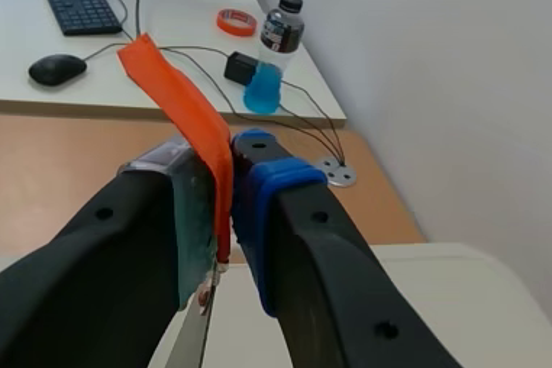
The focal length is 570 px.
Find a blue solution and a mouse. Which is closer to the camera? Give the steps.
Blue solution: pixel (264, 92), depth ≈ 103.4 cm
Mouse: pixel (51, 70), depth ≈ 93.1 cm
Comparison: 93.1 < 103.4
Closer to the camera: mouse
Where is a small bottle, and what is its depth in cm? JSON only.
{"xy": [283, 29], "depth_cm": 94.3}
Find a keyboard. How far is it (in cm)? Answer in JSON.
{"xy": [80, 7], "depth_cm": 112.9}
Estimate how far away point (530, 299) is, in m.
0.548
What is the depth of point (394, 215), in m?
0.938
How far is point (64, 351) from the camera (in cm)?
7.3
